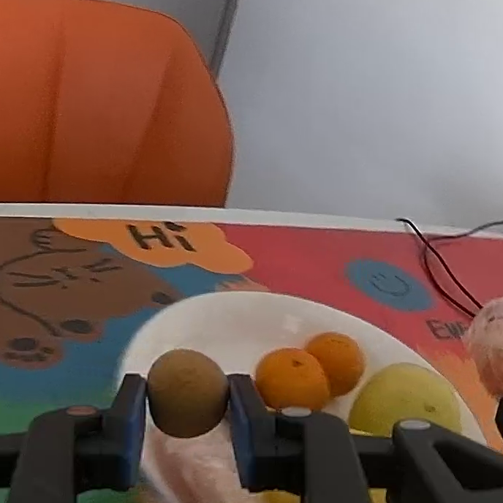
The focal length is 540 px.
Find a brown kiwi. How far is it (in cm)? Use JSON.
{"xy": [187, 393], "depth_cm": 13.4}
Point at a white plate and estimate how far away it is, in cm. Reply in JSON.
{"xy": [235, 320], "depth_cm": 32.1}
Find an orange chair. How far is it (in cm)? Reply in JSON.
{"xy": [50, 100], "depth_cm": 67.8}
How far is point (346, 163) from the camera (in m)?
1.34
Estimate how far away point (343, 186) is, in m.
1.35
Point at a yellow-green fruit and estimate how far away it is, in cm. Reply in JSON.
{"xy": [405, 399], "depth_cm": 24.2}
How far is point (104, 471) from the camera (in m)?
0.10
